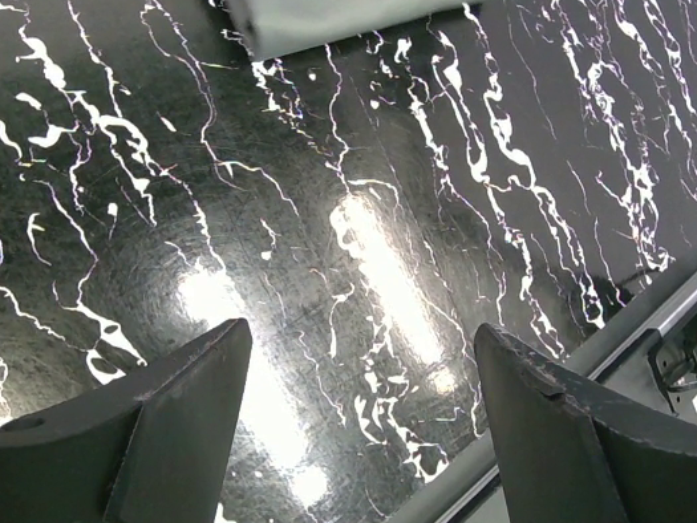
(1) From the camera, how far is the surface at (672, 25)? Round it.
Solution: About 0.55 m.
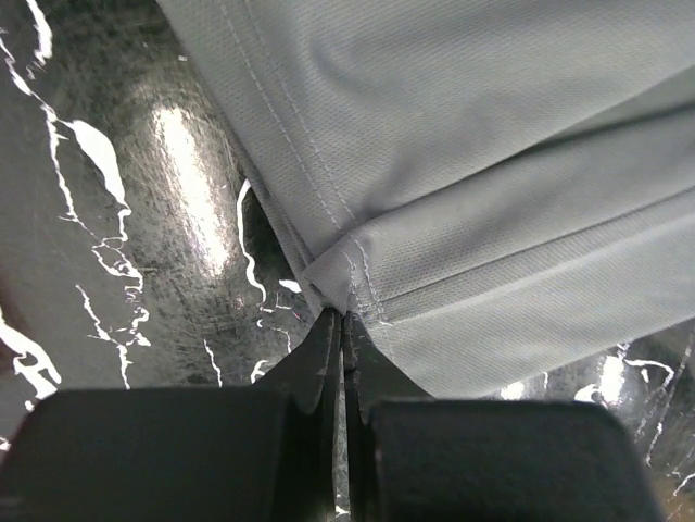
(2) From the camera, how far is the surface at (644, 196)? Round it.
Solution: About 0.16 m.
